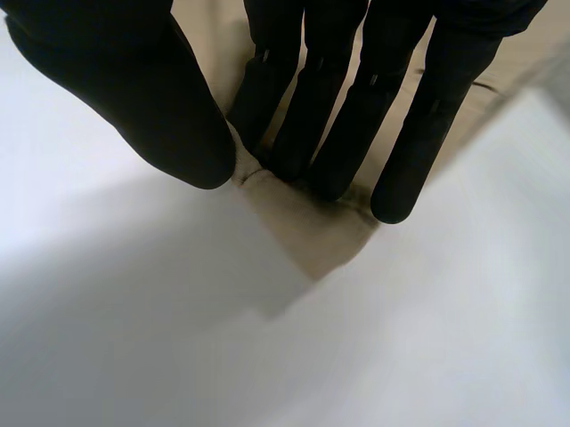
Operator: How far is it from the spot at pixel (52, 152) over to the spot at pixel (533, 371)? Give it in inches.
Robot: 13.8 inches or so.
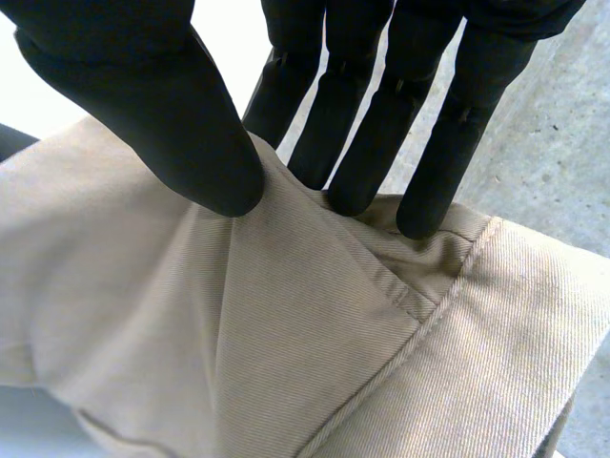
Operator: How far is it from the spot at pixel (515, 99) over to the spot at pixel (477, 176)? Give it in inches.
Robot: 5.4 inches or so.
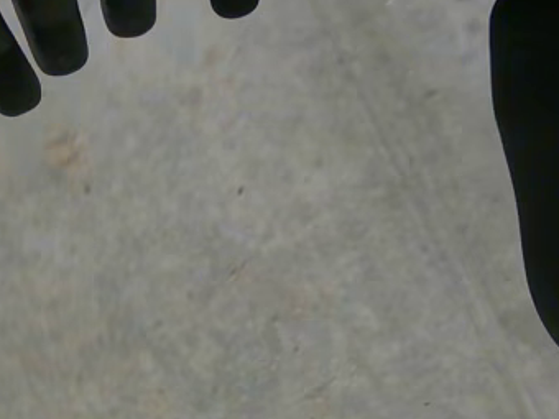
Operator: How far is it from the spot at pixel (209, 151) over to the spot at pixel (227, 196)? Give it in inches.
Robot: 1.5 inches or so.
